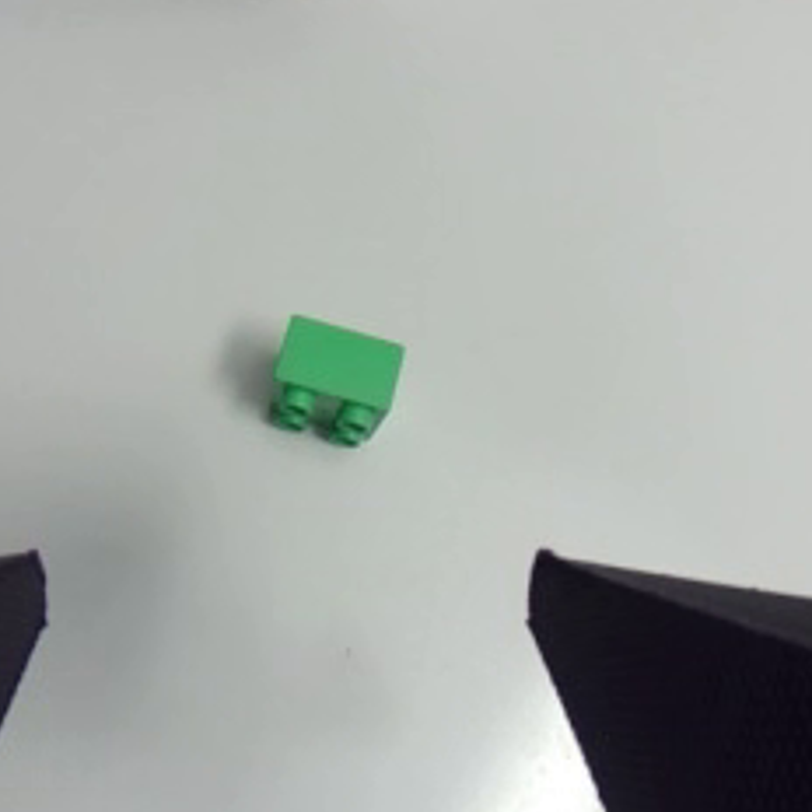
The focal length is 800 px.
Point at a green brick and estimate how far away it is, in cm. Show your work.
Position in the image: (337, 376)
Edge pixels: (275, 367), (393, 400)
Size in the image = sqrt((393 - 275)**2 + (400 - 367)**2) = 123 px
Real size ~ 3.2 cm
Distance from the camera = focal length * real size / size in the image = 800 * 3.2 / 123 = 20.8 cm
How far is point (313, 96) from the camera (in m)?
0.273
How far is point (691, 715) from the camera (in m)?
0.064
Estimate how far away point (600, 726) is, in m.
0.083
